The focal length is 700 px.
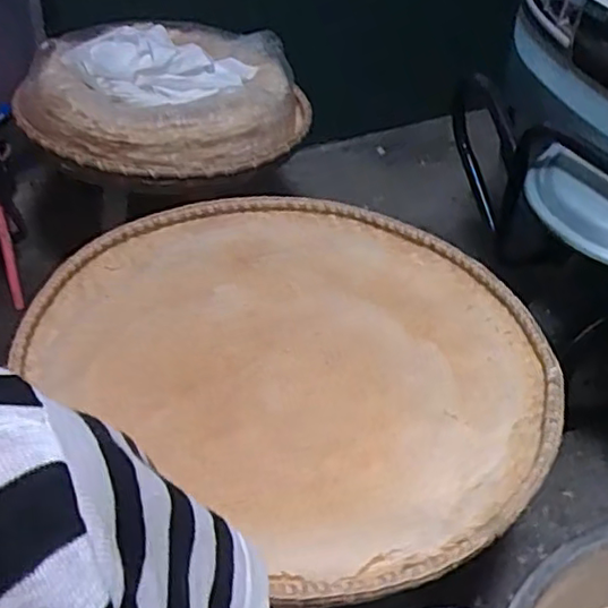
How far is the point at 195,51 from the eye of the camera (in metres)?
1.598

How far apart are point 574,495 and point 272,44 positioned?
1.365 metres

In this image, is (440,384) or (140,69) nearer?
(440,384)

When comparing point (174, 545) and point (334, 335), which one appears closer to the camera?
point (174, 545)

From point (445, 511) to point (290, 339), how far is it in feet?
1.220

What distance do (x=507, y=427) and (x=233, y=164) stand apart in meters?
0.816

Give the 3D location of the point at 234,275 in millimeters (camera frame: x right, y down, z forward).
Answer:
(-125, -51, 1268)

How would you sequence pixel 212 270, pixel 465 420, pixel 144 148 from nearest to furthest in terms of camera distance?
pixel 465 420, pixel 212 270, pixel 144 148

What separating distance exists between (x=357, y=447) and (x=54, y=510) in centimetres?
77.9

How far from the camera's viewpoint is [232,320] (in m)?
1.163

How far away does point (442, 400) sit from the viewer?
3.438 ft

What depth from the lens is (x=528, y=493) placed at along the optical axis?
0.899 m

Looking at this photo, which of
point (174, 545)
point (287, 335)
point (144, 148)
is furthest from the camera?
point (144, 148)

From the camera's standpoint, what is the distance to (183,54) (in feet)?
5.070

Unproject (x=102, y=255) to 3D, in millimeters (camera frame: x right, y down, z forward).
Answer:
(-364, -88, 1271)

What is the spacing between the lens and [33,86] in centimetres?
154.5

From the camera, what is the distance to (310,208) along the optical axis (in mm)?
1409

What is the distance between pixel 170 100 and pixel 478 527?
114.9 centimetres

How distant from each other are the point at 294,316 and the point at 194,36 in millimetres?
1110

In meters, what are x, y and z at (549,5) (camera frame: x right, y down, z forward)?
(0.466, -0.567, 1.306)

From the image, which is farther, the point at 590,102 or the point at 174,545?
the point at 590,102

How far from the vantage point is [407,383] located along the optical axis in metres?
1.071

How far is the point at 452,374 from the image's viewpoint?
1.097m
